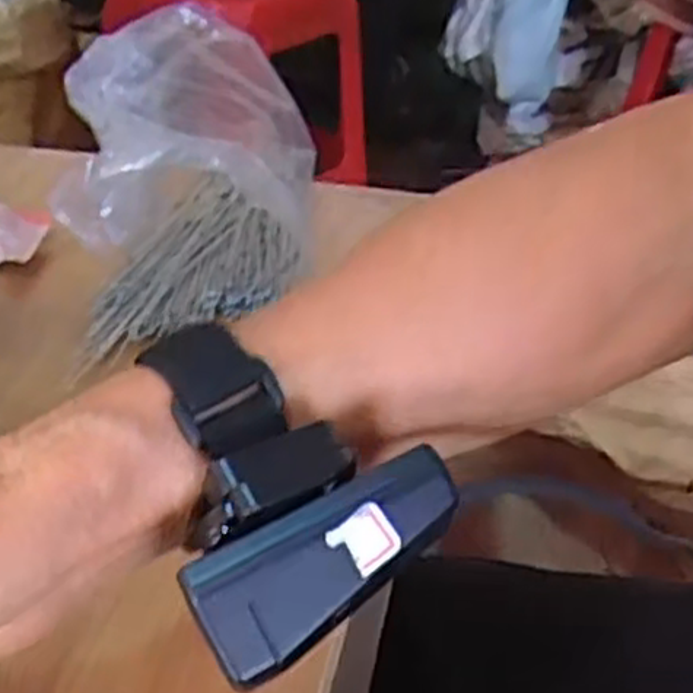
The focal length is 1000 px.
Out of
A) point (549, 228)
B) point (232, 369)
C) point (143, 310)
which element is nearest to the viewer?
point (232, 369)

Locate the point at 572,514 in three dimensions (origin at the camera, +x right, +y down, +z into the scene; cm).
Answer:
(15.4, 11.8, 70.8)

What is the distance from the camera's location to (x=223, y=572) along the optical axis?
22.5 cm

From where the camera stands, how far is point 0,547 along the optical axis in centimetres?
21.8

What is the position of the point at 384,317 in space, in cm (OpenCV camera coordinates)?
(0.9, -0.7, 27.0)

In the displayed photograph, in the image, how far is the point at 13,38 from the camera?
177.4 centimetres

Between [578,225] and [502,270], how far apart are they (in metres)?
0.02

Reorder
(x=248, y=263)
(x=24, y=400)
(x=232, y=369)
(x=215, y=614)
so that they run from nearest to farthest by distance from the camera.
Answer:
(x=215, y=614), (x=232, y=369), (x=24, y=400), (x=248, y=263)

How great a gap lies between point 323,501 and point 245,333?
0.172 feet

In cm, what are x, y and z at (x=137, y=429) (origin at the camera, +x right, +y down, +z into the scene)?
(-5.1, 2.0, 23.7)

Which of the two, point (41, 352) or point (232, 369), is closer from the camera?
point (232, 369)

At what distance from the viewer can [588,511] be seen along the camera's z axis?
707mm

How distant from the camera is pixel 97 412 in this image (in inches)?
9.26

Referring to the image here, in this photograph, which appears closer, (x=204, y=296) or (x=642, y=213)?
(x=642, y=213)

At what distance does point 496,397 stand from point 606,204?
0.06m

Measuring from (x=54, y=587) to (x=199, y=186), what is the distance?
401 millimetres

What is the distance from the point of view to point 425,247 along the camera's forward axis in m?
0.27

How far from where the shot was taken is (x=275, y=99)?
2.039 ft

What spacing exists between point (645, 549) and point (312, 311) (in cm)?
51.8

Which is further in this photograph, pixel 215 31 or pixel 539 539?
pixel 539 539

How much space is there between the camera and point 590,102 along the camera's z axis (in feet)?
7.48

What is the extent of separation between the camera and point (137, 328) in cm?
48.5
